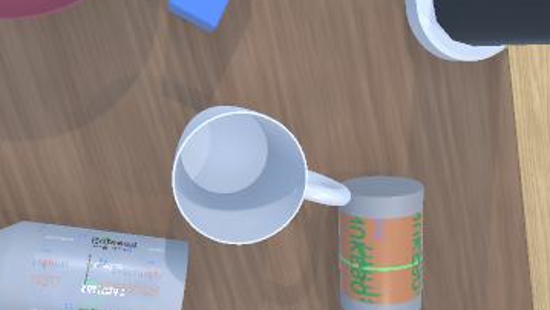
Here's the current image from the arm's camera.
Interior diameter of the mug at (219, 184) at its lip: 2.8 in
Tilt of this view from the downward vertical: 15 degrees
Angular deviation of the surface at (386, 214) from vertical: 76 degrees
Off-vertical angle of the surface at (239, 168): 90 degrees
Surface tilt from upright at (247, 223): 3 degrees
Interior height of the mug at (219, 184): 3.6 in
